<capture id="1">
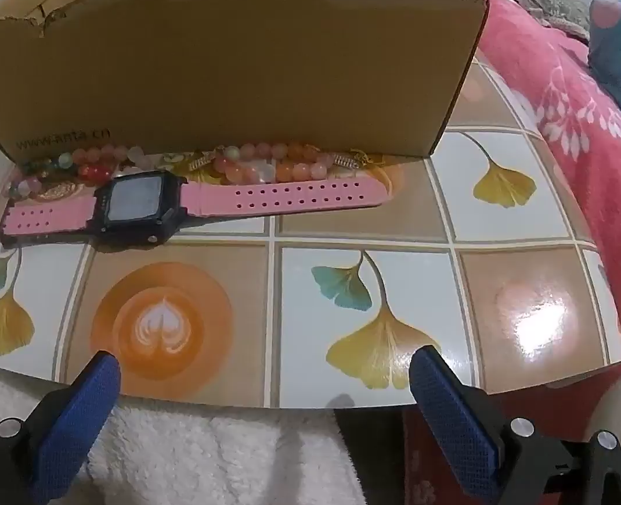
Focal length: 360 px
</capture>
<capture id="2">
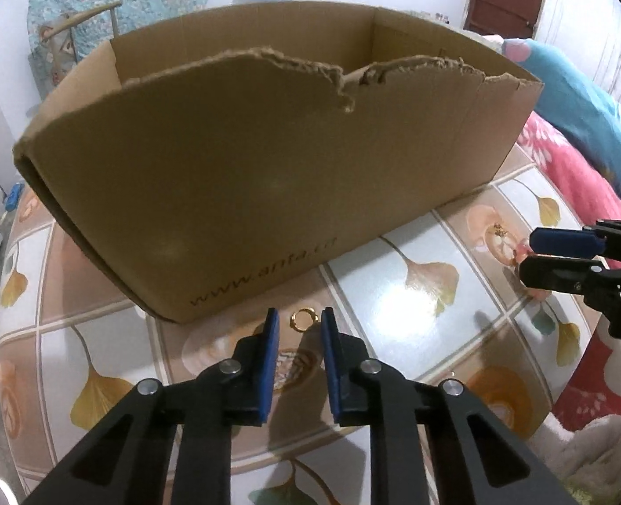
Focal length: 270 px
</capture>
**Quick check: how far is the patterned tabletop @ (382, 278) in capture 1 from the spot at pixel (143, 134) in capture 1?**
Close to 144 millimetres.

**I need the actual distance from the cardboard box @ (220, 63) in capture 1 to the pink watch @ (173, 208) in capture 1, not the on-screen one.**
Best guess: 71 millimetres.

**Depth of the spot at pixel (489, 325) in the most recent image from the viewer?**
I'd estimate 135 millimetres.

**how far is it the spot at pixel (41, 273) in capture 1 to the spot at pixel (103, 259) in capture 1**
37 millimetres

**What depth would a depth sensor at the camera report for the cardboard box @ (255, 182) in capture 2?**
Estimated at 74 millimetres.

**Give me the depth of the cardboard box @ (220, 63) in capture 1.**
Estimated at 141 millimetres.

